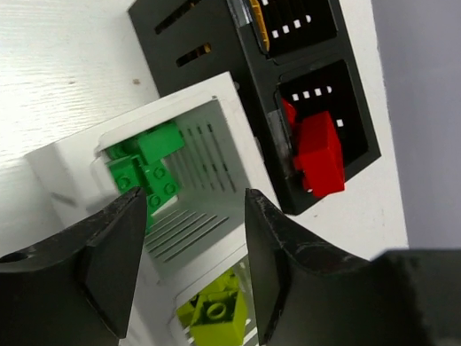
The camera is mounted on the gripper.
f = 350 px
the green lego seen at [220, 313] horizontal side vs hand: Right
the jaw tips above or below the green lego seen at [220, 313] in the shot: Above
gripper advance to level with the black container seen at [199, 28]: 0.135 meters
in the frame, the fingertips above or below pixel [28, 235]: Above
